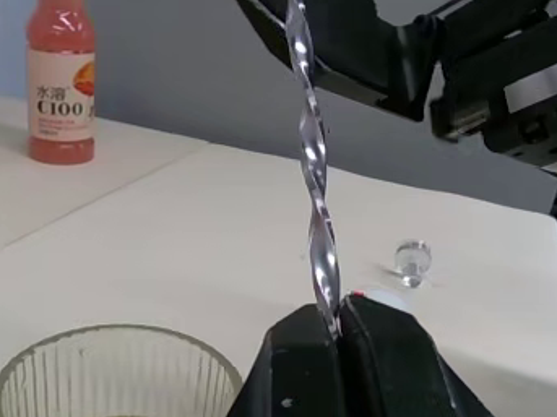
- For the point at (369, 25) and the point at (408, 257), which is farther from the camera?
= point at (408, 257)
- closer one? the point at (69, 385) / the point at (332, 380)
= point at (332, 380)
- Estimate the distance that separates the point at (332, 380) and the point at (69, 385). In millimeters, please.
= 148
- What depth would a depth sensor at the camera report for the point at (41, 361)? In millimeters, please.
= 186
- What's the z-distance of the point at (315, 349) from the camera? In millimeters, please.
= 76
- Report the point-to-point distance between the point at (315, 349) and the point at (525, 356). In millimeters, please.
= 365
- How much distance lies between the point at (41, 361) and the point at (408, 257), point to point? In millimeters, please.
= 331
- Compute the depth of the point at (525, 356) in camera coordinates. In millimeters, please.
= 399
